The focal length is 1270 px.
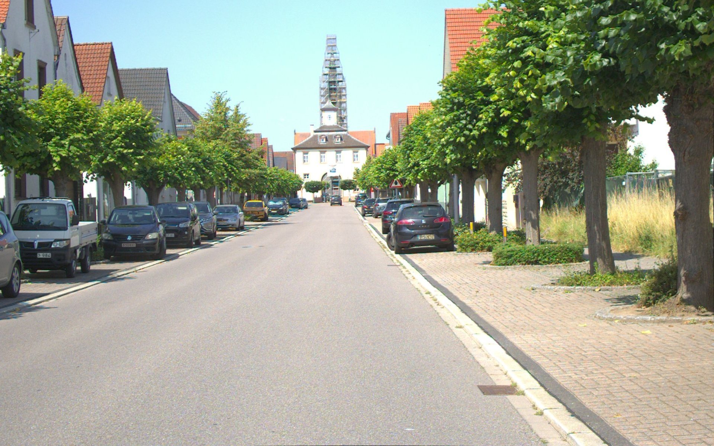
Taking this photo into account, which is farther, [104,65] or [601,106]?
[104,65]

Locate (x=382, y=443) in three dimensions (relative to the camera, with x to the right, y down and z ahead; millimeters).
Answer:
(181, 1428, 8119)

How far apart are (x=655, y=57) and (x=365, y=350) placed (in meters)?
4.21

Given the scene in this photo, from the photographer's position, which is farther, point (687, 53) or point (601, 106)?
point (601, 106)

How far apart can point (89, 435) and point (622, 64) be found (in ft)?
28.4

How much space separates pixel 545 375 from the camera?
1114cm

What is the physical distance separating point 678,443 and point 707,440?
0.70 ft

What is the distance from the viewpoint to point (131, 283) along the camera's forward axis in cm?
2566

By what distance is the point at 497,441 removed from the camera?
27.0 ft

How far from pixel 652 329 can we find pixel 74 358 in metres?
6.06

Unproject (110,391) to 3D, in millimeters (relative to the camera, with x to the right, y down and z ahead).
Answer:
(-1969, 1388, 10272)

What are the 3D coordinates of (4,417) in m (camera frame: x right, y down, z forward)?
(-2.55, 1.44, 9.28)

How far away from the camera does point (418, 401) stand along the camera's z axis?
9.82m

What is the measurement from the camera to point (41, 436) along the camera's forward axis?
329 inches

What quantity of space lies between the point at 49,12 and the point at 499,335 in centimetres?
3530

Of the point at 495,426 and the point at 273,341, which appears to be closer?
the point at 495,426

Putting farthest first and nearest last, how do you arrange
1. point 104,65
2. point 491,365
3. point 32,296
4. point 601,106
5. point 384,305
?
point 104,65
point 32,296
point 384,305
point 601,106
point 491,365

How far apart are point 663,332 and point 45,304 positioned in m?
11.5

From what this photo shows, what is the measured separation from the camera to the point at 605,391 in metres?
9.75

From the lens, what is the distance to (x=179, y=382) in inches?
424

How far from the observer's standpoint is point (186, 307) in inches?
741

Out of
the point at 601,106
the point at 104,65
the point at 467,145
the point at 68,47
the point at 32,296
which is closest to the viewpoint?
the point at 601,106

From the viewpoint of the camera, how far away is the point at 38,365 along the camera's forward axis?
1259 cm
